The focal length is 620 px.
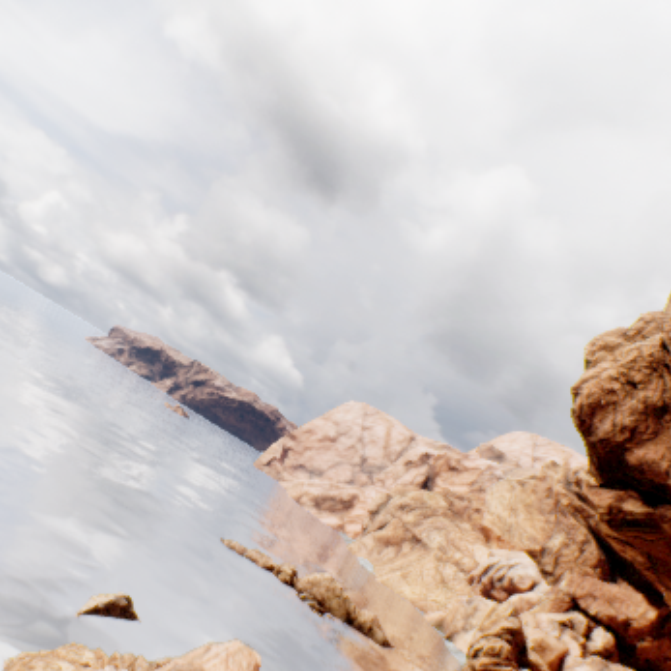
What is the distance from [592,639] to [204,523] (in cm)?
4412

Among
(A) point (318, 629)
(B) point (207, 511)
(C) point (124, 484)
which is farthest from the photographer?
(B) point (207, 511)

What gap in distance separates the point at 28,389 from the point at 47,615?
50222mm

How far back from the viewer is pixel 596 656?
2688 inches

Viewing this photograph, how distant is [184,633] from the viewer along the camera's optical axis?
1222 inches

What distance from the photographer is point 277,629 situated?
41.0 metres

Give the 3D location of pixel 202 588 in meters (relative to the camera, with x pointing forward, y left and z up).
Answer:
(39.25, 9.02, -16.96)

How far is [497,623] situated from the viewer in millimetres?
66379

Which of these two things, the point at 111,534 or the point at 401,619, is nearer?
the point at 111,534

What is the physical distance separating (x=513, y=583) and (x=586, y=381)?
4696 centimetres

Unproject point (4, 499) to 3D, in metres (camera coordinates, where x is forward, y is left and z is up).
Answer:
(32.68, 19.28, -9.65)

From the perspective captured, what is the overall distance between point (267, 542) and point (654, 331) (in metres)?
42.1

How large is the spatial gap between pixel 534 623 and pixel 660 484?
3851cm

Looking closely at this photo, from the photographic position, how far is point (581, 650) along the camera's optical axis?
68.9 metres

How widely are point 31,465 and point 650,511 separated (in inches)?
1606

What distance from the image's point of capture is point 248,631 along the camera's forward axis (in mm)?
37208

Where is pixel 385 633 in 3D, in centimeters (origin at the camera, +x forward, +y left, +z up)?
(5965, -434, -2886)

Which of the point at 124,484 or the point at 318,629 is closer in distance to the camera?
the point at 318,629

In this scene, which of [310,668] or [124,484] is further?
[124,484]

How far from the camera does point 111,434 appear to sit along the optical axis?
238 feet

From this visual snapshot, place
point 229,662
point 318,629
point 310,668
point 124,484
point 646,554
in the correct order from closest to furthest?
point 229,662
point 310,668
point 646,554
point 318,629
point 124,484

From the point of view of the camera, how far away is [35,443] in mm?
47804

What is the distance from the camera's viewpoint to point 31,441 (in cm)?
4764
